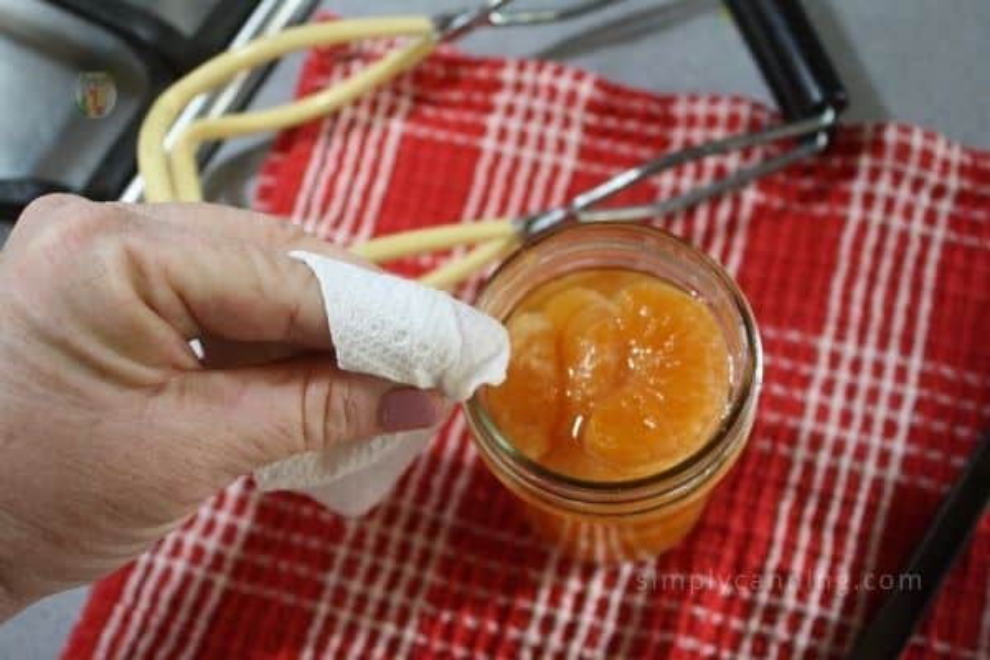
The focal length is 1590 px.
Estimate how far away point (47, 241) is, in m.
0.335
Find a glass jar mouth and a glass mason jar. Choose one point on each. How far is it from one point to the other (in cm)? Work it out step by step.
Glass jar mouth: at (655, 480), depth ≈ 36.8 cm
Glass mason jar: at (641, 497), depth ≈ 37.2 cm
Offset across the image ≈ 0.5 cm
Depth offset = 37.2 − 36.8 = 0.4 cm
Total distance = √(offset across the image² + depth offset²) = √(0.5² + 0.4²) = 0.6 cm
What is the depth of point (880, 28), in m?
0.508
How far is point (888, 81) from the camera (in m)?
0.502
